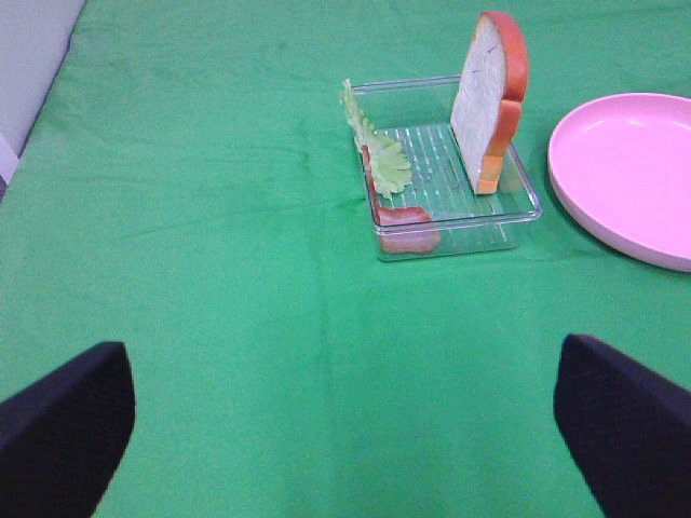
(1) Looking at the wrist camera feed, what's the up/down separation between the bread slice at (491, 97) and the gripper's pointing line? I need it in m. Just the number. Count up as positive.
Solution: 0.023
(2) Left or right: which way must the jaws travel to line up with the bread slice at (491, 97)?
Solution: right
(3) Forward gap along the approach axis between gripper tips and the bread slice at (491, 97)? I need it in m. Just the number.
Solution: 0.342
